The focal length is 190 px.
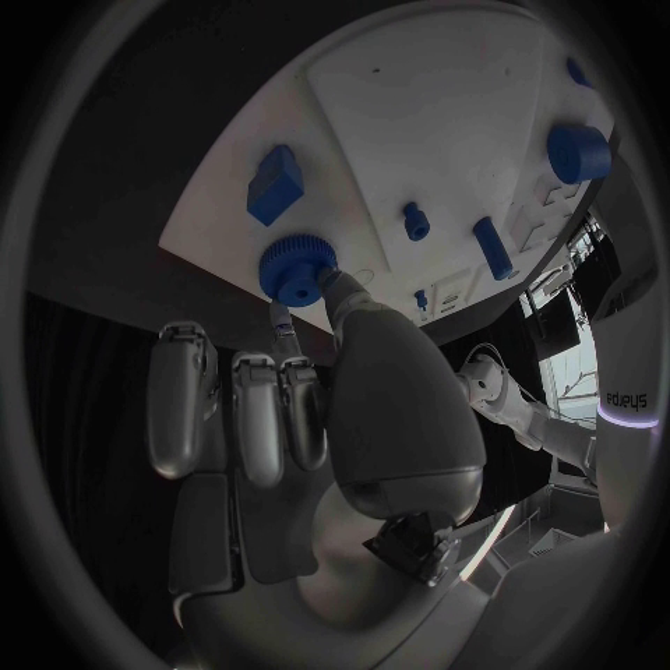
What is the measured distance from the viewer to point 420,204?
0.09m

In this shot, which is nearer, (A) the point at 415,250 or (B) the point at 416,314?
(A) the point at 415,250

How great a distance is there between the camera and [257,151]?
6.5cm

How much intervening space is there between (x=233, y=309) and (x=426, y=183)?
18.3 centimetres

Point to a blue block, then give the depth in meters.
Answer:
(272, 183), 0.057 meters

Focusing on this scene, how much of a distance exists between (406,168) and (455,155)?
0.091 feet

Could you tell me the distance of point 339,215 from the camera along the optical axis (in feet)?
0.35

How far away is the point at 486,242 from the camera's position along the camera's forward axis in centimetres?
10.1

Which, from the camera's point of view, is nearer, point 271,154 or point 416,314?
point 271,154

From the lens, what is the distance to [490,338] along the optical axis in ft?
4.04

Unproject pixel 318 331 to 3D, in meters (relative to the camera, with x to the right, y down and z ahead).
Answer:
(-0.017, -0.004, 0.268)

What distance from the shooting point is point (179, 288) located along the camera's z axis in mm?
127

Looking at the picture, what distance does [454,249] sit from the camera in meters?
0.13

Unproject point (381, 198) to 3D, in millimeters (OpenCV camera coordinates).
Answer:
(26, -56, 85)

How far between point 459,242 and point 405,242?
0.176 ft

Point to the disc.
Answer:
(295, 270)

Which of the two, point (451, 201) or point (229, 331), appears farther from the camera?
point (229, 331)

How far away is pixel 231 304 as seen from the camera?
168 mm

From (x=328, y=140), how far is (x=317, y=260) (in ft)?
0.20
